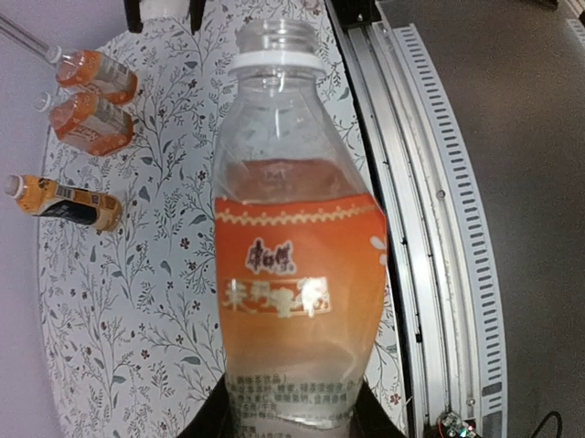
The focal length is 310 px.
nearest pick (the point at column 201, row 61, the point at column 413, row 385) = The point at column 413, row 385
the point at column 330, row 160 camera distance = 3 inches
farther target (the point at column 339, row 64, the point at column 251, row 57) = The point at column 339, row 64
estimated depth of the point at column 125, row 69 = 19 inches
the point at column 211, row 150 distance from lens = 18 inches
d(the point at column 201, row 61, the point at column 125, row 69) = 6 inches
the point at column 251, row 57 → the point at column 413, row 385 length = 16 inches
